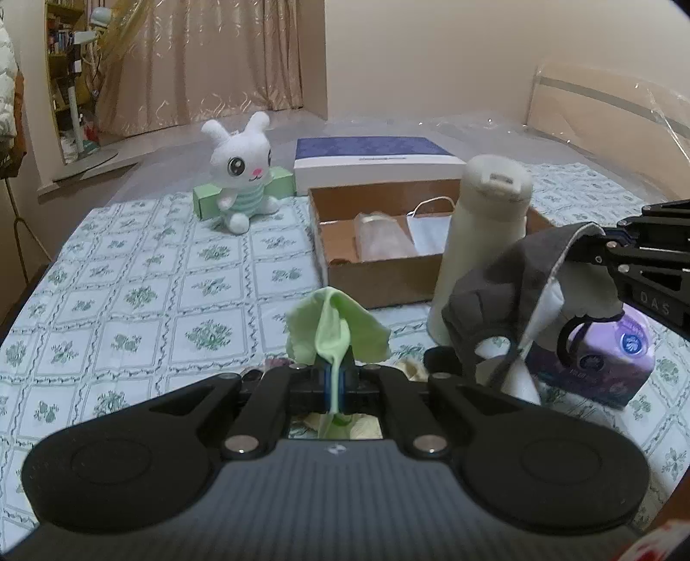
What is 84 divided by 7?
84 divided by 7 is 12.
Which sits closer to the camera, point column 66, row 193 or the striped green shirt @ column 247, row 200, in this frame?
The striped green shirt @ column 247, row 200.
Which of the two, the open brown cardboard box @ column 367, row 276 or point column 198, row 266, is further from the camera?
Point column 198, row 266.
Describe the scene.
A robot gripper is over a table covered with a patterned cloth, holding a piece of light green fabric. On the table are a white plush rabbit, a brown box, a pale bottle and a purple pack. A second robot arm on the right holds a grey cloth item, and a curtain hangs in the background.
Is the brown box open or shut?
Open at the top
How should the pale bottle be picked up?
Grip its sides, keep it upright
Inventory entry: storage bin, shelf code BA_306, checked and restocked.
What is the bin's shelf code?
The shelf code is BA_306.
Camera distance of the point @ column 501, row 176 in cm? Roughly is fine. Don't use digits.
Twenty-one centimetres.
